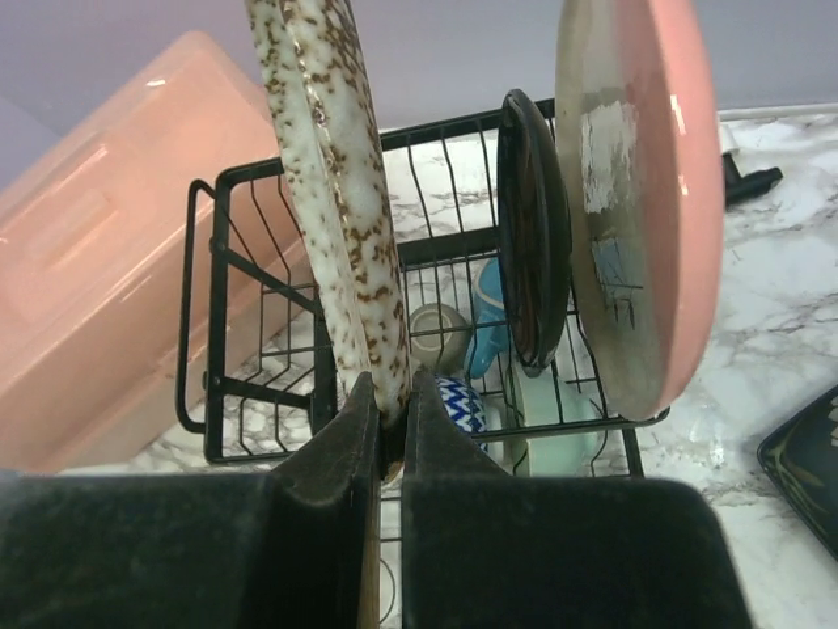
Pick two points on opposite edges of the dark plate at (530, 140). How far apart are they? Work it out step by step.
True size ≈ 13.0 cm
Edges: (530, 99), (538, 372)
Size in pixels = √((538 - 530)² + (372 - 99)²) = 273 px
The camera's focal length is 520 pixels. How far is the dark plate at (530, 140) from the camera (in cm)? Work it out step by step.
Depth = focal length · true size / size in pixels = 520 · 13.0 / 273 = 24.8 cm
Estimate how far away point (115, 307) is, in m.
0.422
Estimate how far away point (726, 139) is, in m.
0.514
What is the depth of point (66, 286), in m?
0.431
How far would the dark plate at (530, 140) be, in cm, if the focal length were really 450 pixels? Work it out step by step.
Depth = focal length · true size / size in pixels = 450 · 13.0 / 273 = 21.4 cm
